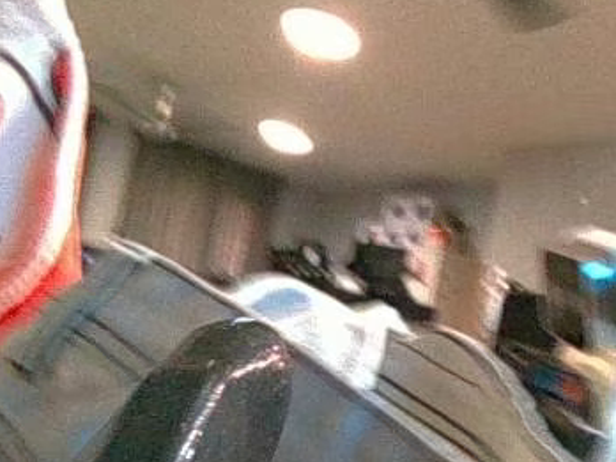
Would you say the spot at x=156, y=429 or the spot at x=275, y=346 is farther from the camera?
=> The spot at x=275, y=346
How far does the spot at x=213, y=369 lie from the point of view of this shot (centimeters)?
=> About 7.9 centimeters
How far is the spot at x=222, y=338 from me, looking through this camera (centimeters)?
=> About 8.9 centimeters
